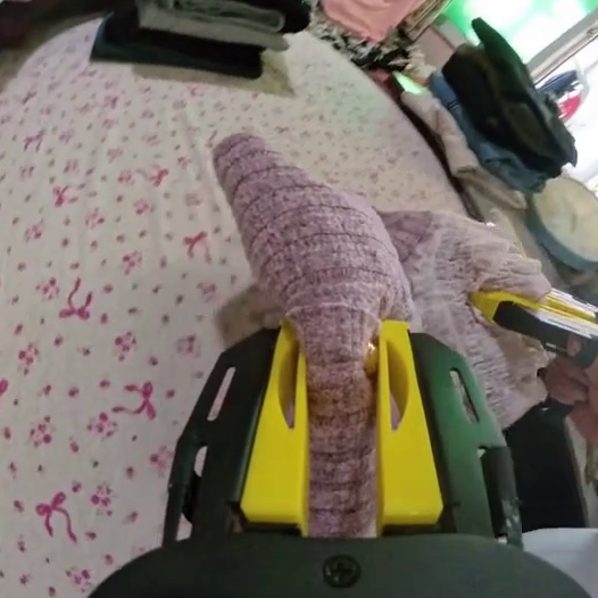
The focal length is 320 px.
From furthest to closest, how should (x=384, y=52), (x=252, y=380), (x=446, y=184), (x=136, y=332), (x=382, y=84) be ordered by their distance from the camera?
(x=384, y=52), (x=382, y=84), (x=446, y=184), (x=136, y=332), (x=252, y=380)

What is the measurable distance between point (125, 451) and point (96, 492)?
3.1 cm

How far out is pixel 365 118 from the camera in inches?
19.99

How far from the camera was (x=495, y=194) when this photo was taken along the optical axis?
1.918 ft

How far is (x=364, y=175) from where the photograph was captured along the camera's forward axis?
0.414 m

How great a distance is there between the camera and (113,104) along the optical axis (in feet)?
0.914

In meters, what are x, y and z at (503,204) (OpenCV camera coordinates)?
(0.450, -0.224, 0.610)

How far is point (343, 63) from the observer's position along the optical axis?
0.604 metres

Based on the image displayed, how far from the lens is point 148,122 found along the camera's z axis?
288mm

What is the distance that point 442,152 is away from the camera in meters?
0.591

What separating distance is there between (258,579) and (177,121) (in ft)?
1.236

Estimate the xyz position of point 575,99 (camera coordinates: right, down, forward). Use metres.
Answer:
(2.530, -2.009, 1.967)

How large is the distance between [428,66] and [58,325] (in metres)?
1.378

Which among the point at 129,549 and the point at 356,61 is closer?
the point at 129,549

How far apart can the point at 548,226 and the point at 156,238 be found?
2.673 ft

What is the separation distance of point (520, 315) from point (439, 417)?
0.147 m

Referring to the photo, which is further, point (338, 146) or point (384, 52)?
point (384, 52)

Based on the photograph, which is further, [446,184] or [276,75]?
[446,184]

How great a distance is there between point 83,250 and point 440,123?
25.19 inches

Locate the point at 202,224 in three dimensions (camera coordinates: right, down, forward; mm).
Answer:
(-82, -63, 265)

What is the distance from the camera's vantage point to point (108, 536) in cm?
13.2

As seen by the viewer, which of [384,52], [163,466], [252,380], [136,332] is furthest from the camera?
[384,52]

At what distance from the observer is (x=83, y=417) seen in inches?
6.46
